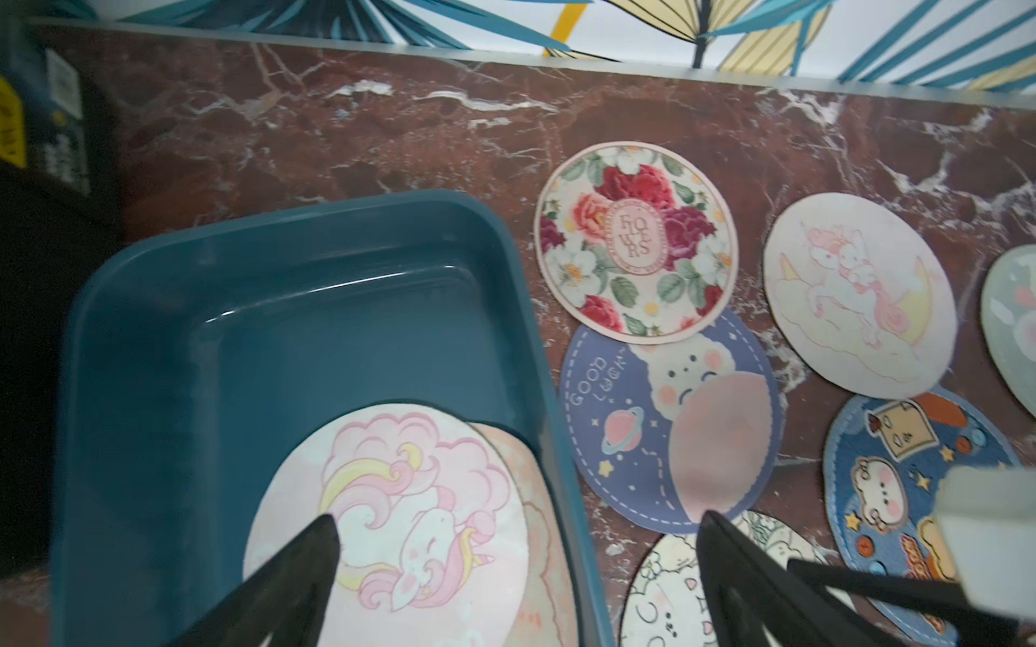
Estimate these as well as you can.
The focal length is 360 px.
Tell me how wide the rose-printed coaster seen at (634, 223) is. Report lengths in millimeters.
179 millimeters
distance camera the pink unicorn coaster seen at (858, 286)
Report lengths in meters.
0.323 meters
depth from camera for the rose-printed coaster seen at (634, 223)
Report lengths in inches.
12.5 inches
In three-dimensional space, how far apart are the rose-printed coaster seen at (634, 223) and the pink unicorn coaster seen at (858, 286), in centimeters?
20.8 centimeters
